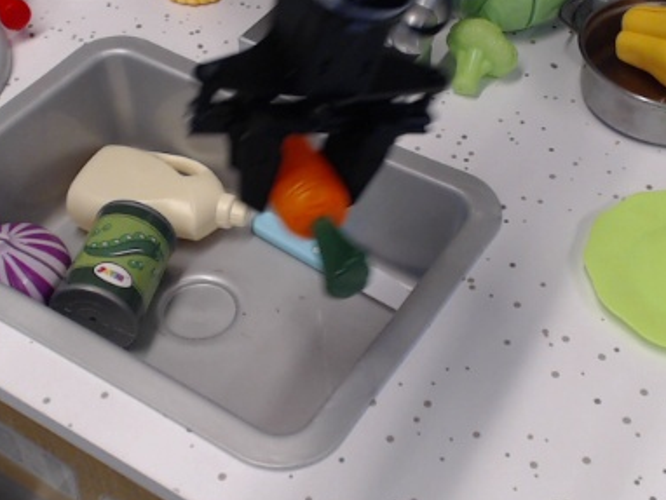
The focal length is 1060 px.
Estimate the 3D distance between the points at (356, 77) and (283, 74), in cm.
2.8
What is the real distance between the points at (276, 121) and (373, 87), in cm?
3.9
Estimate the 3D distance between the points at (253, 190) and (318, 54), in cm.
7.1
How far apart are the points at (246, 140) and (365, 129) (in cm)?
4.8
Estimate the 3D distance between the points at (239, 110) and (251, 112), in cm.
0.7
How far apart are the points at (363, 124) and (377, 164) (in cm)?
2.0
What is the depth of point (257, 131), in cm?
39.7
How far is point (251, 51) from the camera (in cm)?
40.1
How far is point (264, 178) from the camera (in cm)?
41.9
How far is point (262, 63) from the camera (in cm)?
39.8
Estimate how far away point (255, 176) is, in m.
0.42
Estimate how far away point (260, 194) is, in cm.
42.7
